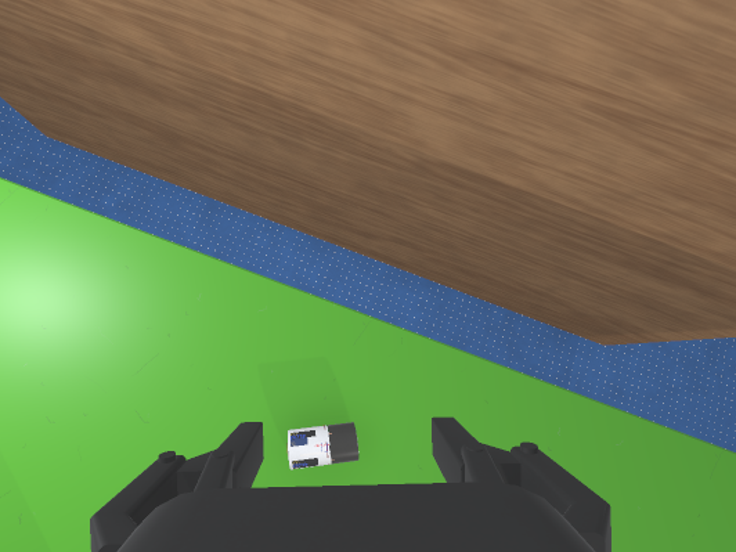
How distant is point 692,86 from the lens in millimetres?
405

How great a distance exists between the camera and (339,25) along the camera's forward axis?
460mm

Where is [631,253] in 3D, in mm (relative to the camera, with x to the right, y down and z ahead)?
(456, -36, 725)

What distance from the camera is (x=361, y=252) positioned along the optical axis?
1215 mm

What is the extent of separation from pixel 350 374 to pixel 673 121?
0.434 meters

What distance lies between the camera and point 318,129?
66.8 centimetres

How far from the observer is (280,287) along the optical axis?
39.3 cm

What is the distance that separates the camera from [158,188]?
3.891 ft

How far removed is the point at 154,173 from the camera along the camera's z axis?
1.163m

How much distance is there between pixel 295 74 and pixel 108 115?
0.604 metres

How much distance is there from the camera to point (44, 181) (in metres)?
1.139

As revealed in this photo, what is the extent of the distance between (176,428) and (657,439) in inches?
18.70

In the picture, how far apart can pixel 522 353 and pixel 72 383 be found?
46.19 inches

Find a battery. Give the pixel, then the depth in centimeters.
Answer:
(323, 446), 33.5 centimeters

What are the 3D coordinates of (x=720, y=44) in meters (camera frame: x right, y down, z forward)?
(0.298, -0.196, 0.363)
